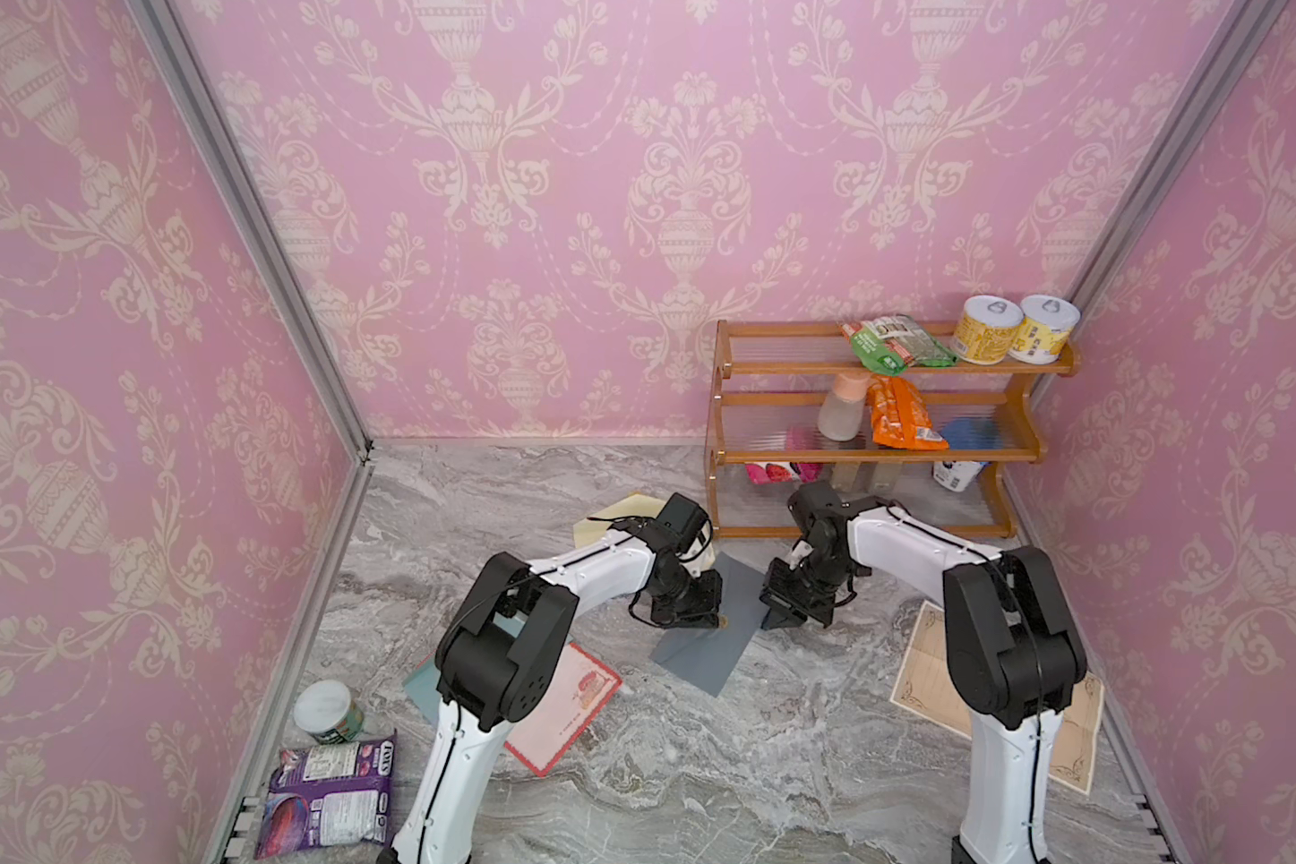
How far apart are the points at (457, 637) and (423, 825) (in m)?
0.193
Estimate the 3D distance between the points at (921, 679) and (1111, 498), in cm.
39.2
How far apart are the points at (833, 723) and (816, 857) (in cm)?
17.0
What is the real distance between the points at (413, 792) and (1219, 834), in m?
0.982
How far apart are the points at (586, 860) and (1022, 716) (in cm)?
51.5
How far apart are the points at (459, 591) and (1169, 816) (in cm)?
102.3
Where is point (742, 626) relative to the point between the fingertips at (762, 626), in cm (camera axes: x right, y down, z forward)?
-2.8, 0.3, 1.5
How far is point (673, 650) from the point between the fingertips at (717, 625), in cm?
7.8
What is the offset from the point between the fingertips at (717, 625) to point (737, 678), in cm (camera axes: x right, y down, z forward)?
2.3, 6.6, -4.6
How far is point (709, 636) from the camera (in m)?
0.975
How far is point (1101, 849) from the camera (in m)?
0.800
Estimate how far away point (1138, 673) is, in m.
0.919
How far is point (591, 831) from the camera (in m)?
0.815
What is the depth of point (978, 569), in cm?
56.6
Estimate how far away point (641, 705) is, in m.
0.916
